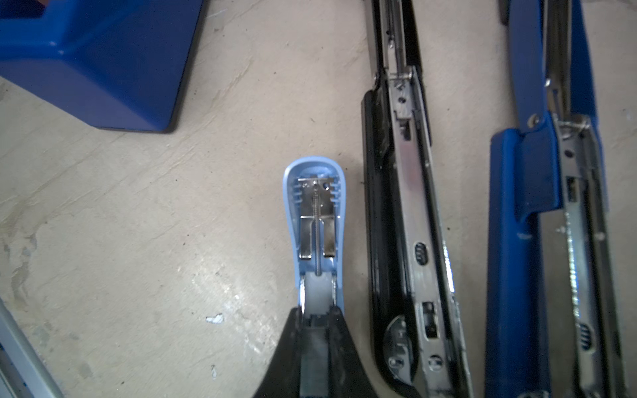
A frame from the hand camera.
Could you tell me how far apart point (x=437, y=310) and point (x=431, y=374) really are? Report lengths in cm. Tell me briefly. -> The 3D distance between point (x=437, y=310) and point (x=431, y=374) comes to 2.1 centimeters.
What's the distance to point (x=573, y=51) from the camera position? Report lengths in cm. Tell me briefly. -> Measured from the camera, point (x=573, y=51) is 11.4 centimeters away.
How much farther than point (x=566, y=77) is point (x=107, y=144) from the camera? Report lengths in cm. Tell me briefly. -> Point (x=107, y=144) is farther from the camera than point (x=566, y=77) by 4.4 centimeters.
